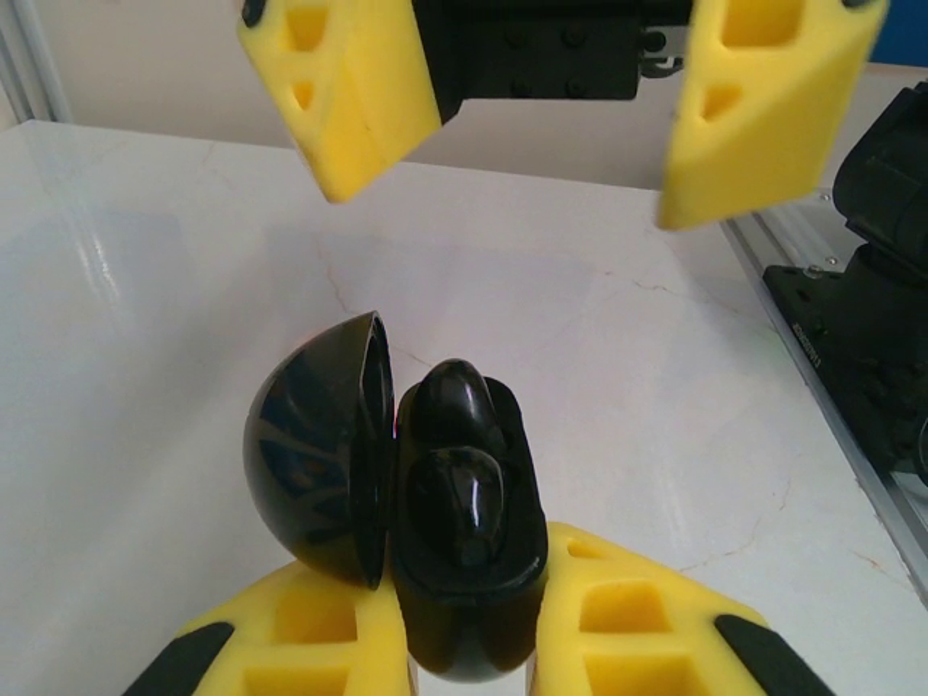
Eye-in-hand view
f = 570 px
### I need the width of the lid at (x=321, y=419). Report lengths in centimetres.
2.0 cm

### Depth reading at the lid at (x=321, y=419)?
[a] 6.7 cm
[b] 12.6 cm
[a]

